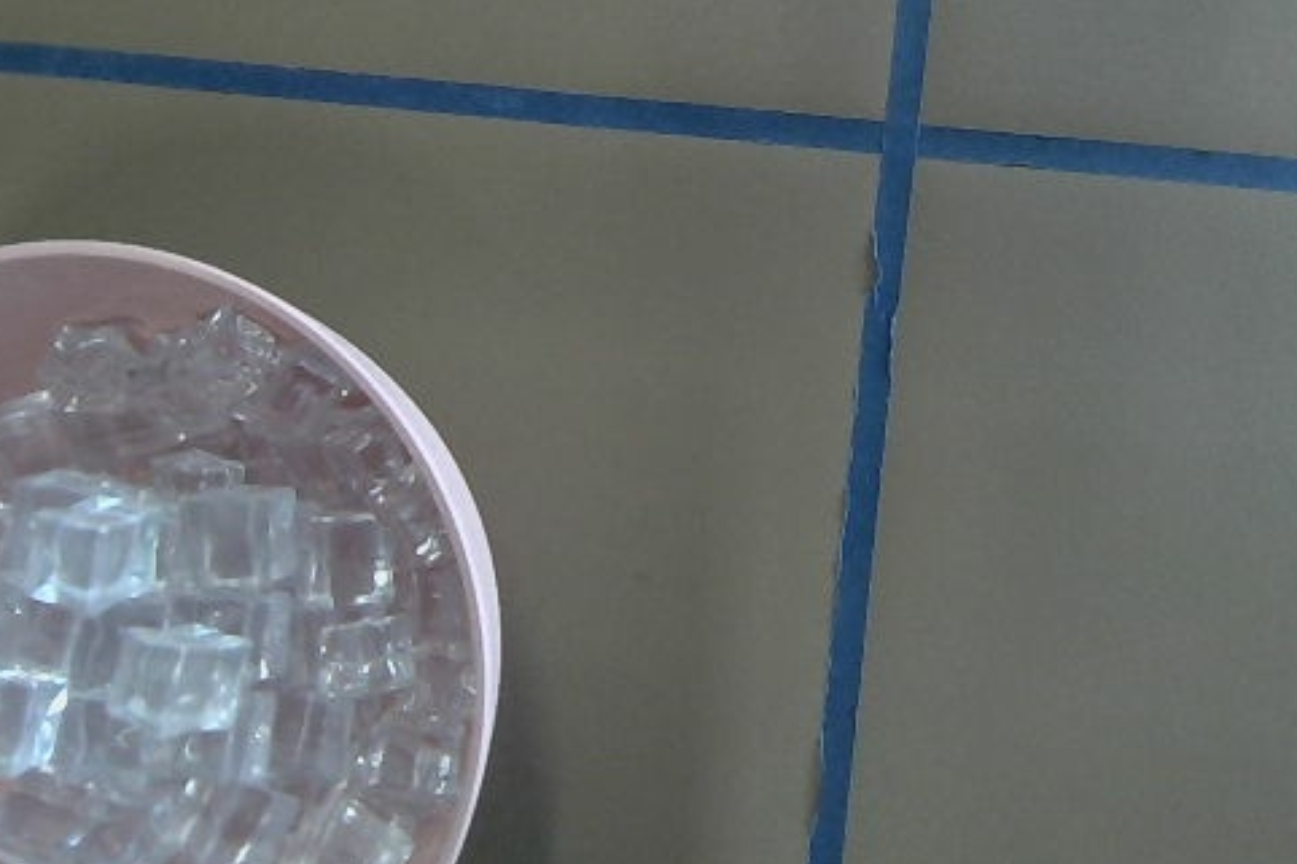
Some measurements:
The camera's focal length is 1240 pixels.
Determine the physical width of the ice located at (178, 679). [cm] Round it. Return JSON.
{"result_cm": 3}
